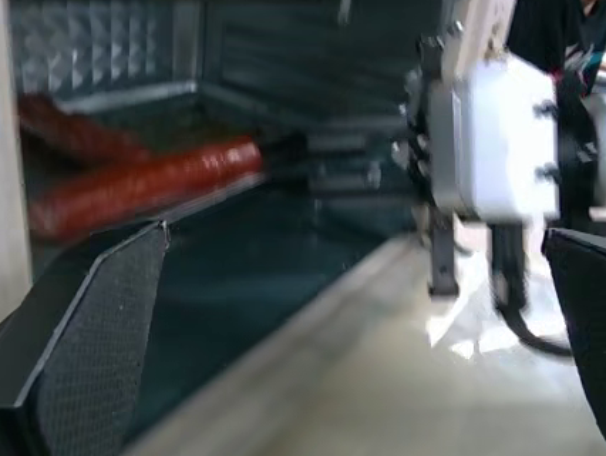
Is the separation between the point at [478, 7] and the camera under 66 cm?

yep

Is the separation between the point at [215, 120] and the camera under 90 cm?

yep

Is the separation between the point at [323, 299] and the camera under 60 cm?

yep

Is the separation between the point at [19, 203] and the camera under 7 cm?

nope

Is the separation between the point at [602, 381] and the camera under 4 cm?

nope

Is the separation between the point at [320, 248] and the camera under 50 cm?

yep

